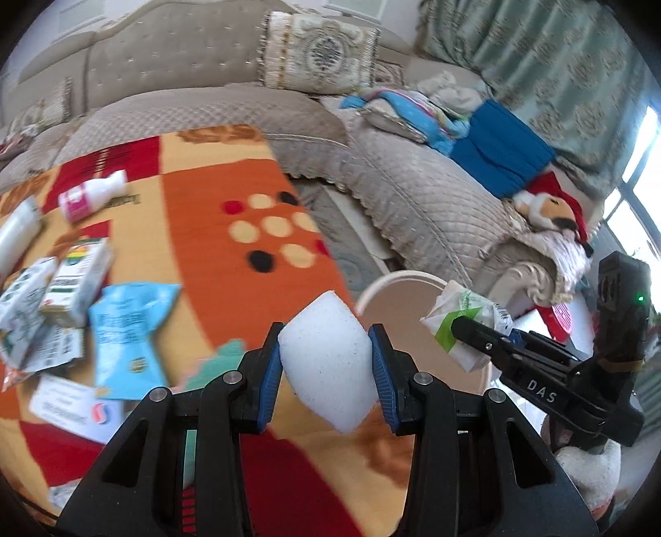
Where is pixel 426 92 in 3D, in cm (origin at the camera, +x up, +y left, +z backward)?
(93.3, -52.1, -102.8)

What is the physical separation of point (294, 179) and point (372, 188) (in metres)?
0.424

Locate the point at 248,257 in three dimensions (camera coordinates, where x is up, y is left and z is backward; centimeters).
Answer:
(1.3, 8.4, -26.4)

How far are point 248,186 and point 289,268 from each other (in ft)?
0.509

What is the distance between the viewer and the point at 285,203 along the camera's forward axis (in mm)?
333

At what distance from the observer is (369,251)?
104.7 cm

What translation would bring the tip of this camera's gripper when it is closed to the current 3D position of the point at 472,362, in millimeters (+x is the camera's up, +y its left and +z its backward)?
(-37, -113, -34)

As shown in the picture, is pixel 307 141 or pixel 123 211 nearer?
pixel 123 211

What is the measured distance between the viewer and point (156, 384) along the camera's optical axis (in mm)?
139

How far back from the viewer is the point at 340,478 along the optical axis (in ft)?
0.493

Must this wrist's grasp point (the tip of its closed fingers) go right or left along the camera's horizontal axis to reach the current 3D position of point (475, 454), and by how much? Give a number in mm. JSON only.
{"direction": "right", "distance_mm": 46}

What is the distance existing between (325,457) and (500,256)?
2.224 feet

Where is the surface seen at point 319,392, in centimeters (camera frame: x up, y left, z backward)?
(-5.1, 0.3, -9.8)

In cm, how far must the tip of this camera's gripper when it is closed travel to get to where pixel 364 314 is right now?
21.0

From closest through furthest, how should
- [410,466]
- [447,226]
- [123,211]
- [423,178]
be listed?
[410,466] → [123,211] → [447,226] → [423,178]

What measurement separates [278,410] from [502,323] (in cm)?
18.6

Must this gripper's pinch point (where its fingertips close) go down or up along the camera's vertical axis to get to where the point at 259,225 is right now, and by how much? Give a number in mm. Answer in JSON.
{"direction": "up", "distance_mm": 89}

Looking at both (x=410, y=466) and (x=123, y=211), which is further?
(x=123, y=211)

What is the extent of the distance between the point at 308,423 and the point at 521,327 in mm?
939

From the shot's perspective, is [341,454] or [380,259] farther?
[380,259]

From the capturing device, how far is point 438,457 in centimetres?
4.4

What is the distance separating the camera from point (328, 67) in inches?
43.51

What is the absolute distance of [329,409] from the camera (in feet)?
0.321

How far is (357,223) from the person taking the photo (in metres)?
1.138

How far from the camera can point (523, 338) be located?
161 millimetres

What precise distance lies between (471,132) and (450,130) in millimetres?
115

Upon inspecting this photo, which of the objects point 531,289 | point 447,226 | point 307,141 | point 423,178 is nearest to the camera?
point 531,289
